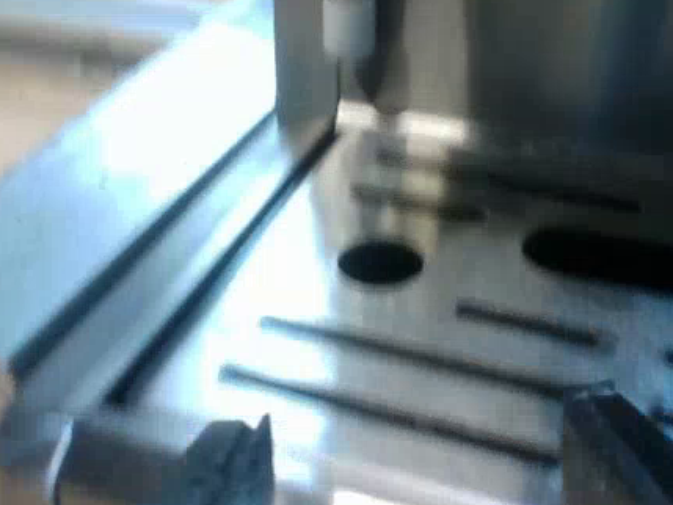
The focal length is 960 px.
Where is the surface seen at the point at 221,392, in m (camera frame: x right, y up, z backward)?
(-0.021, -0.026, -0.180)

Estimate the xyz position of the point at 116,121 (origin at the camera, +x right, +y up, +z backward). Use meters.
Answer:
(-0.062, 0.037, -0.280)

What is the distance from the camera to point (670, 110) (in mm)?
223

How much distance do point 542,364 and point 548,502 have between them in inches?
1.26

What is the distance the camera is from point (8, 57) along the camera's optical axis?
428 millimetres

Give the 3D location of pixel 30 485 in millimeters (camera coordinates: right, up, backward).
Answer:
(-55, -42, -179)

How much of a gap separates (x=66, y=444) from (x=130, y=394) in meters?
0.01

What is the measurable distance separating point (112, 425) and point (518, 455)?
0.241 ft

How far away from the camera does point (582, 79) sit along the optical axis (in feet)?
0.75

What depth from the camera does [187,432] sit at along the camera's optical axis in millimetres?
174

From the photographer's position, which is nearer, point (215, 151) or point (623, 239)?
point (623, 239)

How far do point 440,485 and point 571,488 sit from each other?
4.6 centimetres

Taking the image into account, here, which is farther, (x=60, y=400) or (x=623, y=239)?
(x=623, y=239)

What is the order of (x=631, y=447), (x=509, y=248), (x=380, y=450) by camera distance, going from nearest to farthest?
(x=631, y=447) < (x=380, y=450) < (x=509, y=248)

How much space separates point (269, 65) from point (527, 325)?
148mm

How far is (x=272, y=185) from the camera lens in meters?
0.24

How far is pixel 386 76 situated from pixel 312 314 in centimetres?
8.2

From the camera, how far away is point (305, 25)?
0.26 meters

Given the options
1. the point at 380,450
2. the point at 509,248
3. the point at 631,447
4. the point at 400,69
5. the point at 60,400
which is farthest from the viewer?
the point at 400,69

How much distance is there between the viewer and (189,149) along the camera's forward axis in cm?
26.5

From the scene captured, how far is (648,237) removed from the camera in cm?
20.9

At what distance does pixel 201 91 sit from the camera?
29.2cm

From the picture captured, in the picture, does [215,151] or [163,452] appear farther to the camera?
[215,151]
